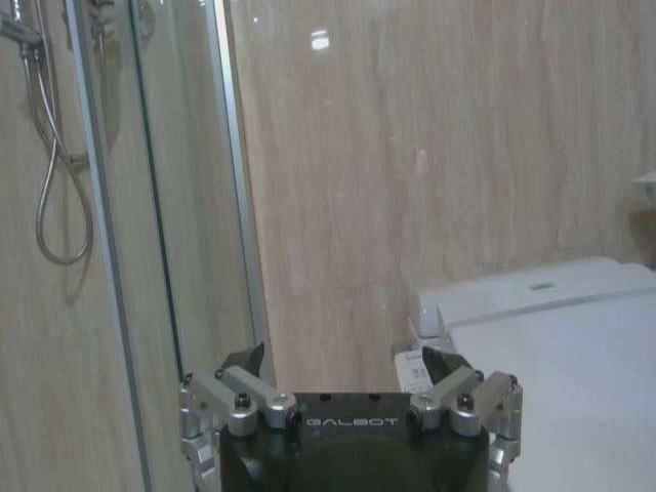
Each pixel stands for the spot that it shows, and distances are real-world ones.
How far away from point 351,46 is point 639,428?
814mm

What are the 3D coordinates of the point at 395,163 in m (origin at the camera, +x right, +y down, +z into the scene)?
(0.173, -0.172, 0.874)

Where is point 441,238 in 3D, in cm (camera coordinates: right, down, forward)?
(29.4, -2.3, 86.9)

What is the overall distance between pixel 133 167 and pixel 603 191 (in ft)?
3.968

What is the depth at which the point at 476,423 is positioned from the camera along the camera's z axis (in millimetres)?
116

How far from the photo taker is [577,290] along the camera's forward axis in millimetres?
573

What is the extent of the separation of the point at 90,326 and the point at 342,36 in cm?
90.0

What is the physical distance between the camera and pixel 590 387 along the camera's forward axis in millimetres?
500

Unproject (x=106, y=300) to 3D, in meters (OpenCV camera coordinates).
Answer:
(-0.606, 0.103, 0.894)

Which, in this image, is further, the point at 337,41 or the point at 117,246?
the point at 337,41

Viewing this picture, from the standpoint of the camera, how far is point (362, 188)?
0.880 m

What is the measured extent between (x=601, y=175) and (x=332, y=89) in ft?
2.302

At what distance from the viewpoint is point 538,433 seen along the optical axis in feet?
1.517

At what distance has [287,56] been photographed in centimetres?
88.6

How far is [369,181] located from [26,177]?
932mm

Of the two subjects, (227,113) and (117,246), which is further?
(227,113)

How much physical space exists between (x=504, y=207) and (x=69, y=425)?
1258 mm

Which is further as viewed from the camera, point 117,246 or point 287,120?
point 287,120

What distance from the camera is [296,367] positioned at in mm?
891

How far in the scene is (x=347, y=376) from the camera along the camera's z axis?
882mm

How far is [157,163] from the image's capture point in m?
0.526
